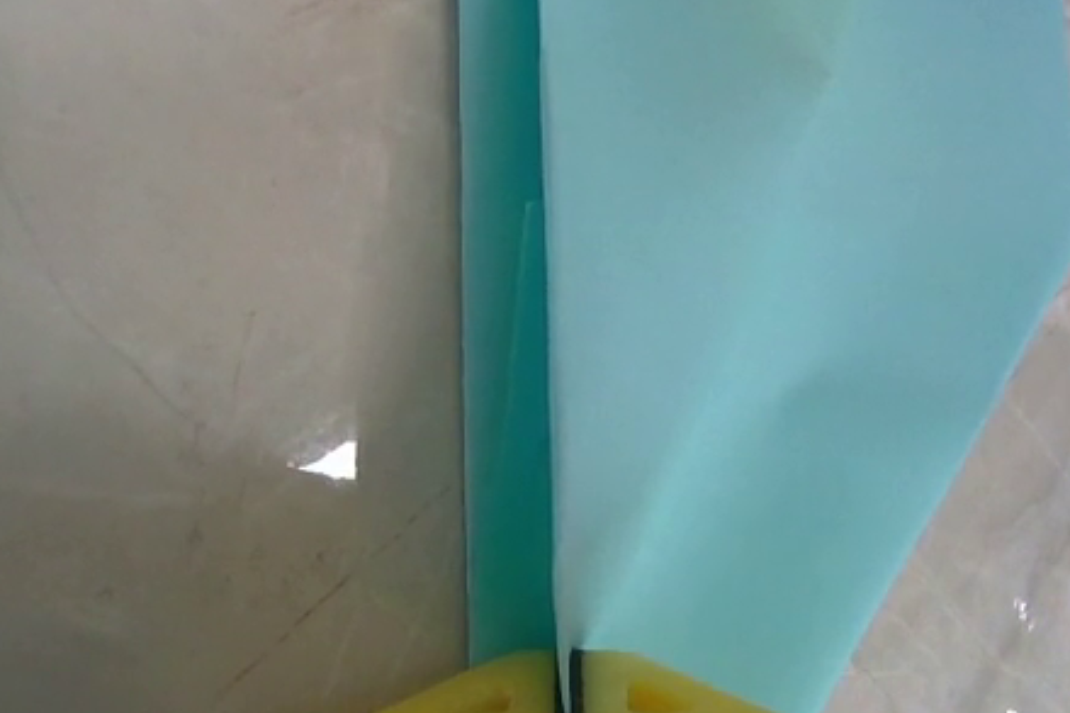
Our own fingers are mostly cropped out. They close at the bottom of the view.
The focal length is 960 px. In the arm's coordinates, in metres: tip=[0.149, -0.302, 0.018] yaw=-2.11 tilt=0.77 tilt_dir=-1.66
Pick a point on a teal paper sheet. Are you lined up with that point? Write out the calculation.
Teal paper sheet: pixel (811, 193)
Going straight down, the gripper lands at: (549, 692)
Gap right in the image ~ 0.036 m
Gap up in the image ~ 0.049 m
Image right, in the arm's axes = (cos(yaw), sin(yaw)) = (cos(-2.11), sin(-2.11)) = (-0.513, -0.858)
Image up, in the arm's axes = (-sin(yaw), cos(yaw)) = (0.858, -0.513)
Move = gap right * image right + gap up * image up = 0.036 * (-0.513, -0.858) + 0.049 * (0.858, -0.513) = (0.024, -0.056) m
Target = tip + move = (0.149, -0.302) + (0.024, -0.056) = (0.173, -0.358) m
Distance to move = sqrt(0.024**2 + (-0.056)**2) = 0.061 m
Lined up (within 0.02 m)? 0.061 >= 0.02, so no
